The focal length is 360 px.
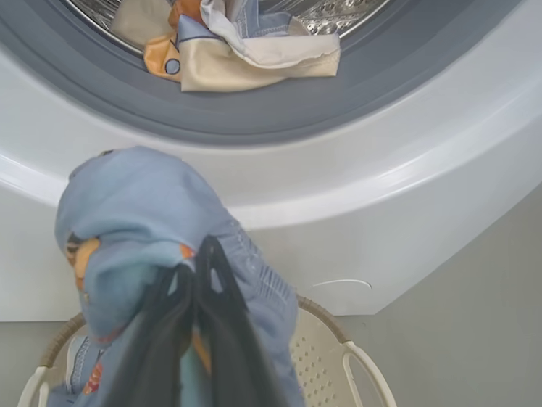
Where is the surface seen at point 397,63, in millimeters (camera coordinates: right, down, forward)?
(82, -92, 245)

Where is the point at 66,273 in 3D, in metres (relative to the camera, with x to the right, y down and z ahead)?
(-0.182, 0.064, 0.298)

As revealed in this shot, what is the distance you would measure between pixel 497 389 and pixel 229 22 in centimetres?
58.7

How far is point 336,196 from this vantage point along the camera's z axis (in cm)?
30.4

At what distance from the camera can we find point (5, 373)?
1.121 feet

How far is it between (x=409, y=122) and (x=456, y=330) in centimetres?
43.4

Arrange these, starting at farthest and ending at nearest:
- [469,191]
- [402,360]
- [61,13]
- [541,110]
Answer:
[402,360] > [469,191] > [541,110] > [61,13]

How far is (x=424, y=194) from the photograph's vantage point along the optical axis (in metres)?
0.32

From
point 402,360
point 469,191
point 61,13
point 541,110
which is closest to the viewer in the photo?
point 61,13

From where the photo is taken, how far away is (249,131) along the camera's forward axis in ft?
0.81

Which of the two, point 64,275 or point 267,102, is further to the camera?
point 64,275

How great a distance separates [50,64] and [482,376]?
63.6 cm

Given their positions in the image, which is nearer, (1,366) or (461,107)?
(461,107)

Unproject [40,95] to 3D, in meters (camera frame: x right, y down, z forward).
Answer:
(-0.134, -0.063, 0.186)

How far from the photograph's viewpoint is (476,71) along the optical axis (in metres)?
0.25

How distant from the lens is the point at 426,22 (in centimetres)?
24.6

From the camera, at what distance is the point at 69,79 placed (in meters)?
0.18

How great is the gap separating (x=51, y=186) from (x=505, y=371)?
2.094 ft

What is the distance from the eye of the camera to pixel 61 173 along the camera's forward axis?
22.9 cm

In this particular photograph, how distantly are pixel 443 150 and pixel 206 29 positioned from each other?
19.5cm

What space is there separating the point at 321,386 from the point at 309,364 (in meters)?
0.02

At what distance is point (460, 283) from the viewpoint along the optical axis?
0.65 meters

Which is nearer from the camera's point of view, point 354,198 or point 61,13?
point 61,13
